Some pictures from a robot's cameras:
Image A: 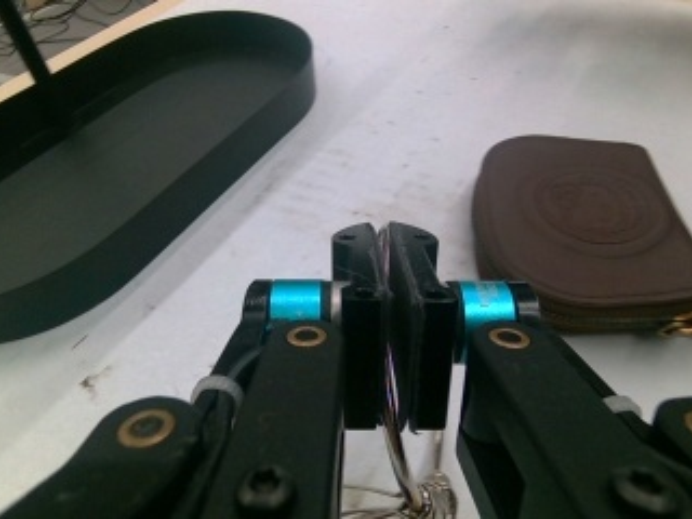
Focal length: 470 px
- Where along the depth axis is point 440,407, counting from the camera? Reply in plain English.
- As far as I can tell, point 440,407 is 8.7cm from the camera.
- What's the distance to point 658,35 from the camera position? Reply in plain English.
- Along the camera's viewing axis, point 658,35 is 36.4cm out.
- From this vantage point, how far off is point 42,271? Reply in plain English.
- Point 42,271 appears at a camera distance of 23.3cm.
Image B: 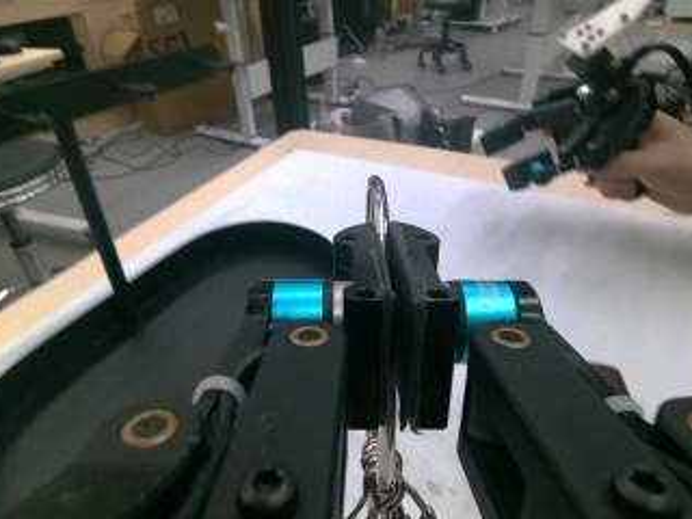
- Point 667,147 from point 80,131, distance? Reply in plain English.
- The vector from point 667,147 to point 80,131 has a length of 275.5cm.
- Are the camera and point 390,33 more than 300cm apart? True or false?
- True
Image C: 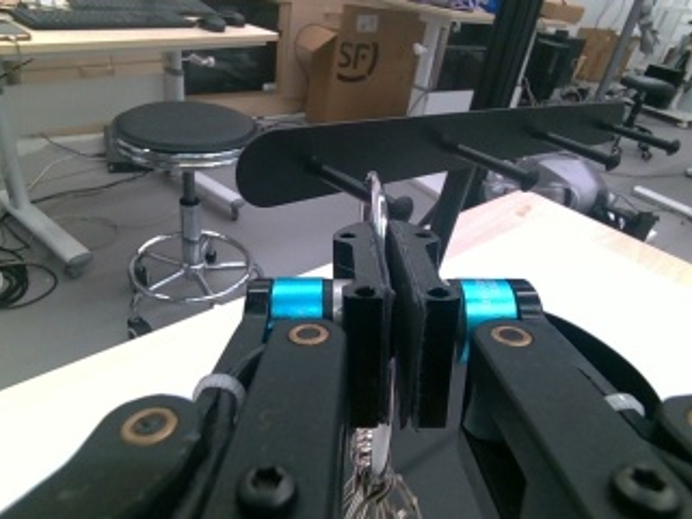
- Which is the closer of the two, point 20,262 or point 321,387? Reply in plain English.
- The nearer to the camera, of point 20,262 and point 321,387, is point 321,387.
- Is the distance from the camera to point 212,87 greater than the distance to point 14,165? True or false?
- True
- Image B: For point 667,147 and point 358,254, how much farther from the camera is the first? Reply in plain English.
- Along the optical axis, point 667,147 is offset behind point 358,254 by 26.3cm.
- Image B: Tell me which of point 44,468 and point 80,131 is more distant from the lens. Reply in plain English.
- Out of point 44,468 and point 80,131, the one further from the camera is point 80,131.
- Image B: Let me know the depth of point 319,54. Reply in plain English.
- Measured from the camera, point 319,54 is 254.3cm away.
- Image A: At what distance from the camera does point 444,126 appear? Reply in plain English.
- From where the picture was taken, point 444,126 is about 29.7cm away.
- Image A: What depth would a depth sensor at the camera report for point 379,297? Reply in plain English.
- Looking through the camera, point 379,297 is about 8.6cm away.
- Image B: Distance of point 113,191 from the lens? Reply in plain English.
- Seen from the camera, point 113,191 lies at a depth of 201.9cm.
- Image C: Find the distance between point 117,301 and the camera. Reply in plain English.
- The distance between the lens and point 117,301 is 125.4cm.
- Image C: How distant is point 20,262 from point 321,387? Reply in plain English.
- As the crow flies, point 321,387 to point 20,262 is 153.6cm.
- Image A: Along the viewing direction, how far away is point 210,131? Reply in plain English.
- From the lens, point 210,131 is about 30.9cm away.
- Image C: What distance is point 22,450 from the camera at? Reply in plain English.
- From the lens, point 22,450 is about 25.2cm away.
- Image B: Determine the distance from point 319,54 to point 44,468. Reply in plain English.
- The estimated distance from point 44,468 to point 319,54 is 258.1cm.
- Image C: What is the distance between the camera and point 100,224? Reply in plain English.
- From the lens, point 100,224 is about 155.0cm away.
